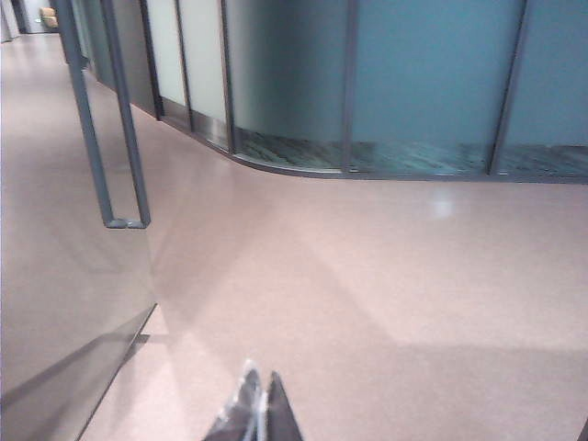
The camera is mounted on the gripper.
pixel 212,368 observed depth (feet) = 4.1
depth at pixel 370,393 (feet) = 3.8
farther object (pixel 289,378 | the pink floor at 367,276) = pink floor at 367,276
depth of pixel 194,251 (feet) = 6.1
